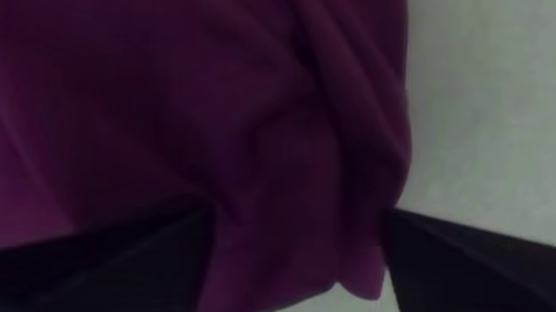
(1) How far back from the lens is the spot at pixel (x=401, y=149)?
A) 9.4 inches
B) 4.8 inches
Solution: B)
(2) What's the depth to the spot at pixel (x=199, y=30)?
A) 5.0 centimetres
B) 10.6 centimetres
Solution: B)
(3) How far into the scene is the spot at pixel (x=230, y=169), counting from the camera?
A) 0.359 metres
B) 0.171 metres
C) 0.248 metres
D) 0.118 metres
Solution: D)
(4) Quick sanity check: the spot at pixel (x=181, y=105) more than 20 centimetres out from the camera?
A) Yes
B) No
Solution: B)
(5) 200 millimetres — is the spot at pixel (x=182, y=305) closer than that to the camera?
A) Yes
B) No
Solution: A)
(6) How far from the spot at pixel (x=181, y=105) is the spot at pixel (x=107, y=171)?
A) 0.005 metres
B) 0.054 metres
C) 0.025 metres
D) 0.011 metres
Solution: C)
